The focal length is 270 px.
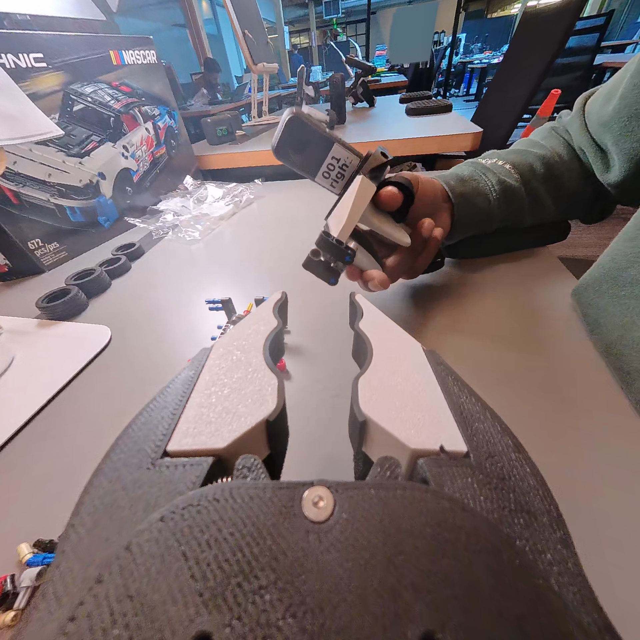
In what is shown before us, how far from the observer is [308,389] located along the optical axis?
214 mm

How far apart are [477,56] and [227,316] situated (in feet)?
22.04

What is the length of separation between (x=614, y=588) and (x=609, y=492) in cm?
4.5

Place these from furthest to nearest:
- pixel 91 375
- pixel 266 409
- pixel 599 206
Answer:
pixel 599 206 → pixel 91 375 → pixel 266 409

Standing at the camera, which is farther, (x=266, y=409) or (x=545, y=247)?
(x=545, y=247)

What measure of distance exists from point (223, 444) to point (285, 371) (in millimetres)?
166

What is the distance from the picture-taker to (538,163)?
28.7 centimetres

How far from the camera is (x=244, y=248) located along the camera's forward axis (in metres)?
0.41

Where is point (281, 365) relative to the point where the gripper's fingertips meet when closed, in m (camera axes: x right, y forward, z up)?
(-0.032, 0.073, -0.053)

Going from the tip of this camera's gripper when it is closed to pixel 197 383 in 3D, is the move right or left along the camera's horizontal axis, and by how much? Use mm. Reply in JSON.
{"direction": "left", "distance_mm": 37}

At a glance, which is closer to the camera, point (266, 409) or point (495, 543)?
point (495, 543)

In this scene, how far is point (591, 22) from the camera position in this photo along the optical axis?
6.921 ft

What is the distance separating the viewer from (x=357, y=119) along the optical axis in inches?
33.62

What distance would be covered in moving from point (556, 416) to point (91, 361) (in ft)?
1.28

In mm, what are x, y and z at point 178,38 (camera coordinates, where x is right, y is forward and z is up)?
(-1962, 3714, 3898)

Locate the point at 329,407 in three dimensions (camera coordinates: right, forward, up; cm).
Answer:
(0.7, 20.0, -6.5)

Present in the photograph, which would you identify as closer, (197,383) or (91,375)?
(197,383)

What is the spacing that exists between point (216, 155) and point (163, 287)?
457 mm

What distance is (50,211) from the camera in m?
0.40

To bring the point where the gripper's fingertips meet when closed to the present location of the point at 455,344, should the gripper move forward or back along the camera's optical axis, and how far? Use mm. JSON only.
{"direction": "forward", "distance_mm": 79}

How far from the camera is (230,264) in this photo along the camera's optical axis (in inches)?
14.75

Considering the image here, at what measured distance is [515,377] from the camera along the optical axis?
0.20m

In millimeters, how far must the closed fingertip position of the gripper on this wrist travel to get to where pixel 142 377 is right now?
192

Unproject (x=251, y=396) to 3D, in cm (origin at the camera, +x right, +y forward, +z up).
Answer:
(-1.9, 7.6, -2.2)

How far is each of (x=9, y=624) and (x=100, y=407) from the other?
12.2 cm

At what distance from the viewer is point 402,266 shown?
0.799 feet

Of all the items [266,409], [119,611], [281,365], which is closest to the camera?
[119,611]
